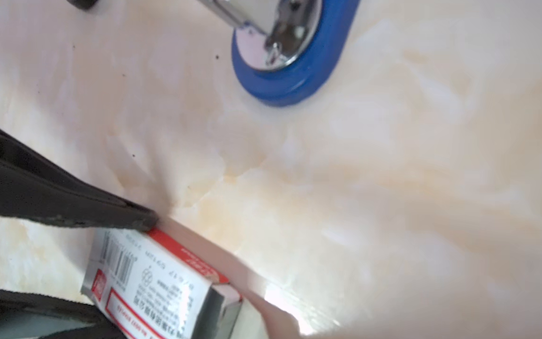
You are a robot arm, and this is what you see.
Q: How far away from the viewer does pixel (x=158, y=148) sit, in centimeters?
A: 13.4
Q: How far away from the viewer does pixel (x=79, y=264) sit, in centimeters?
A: 16.4
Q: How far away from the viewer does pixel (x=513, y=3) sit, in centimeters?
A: 7.2
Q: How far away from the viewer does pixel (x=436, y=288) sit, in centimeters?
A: 7.4
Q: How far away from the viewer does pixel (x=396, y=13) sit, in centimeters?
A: 8.6
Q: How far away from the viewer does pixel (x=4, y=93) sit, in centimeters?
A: 23.8
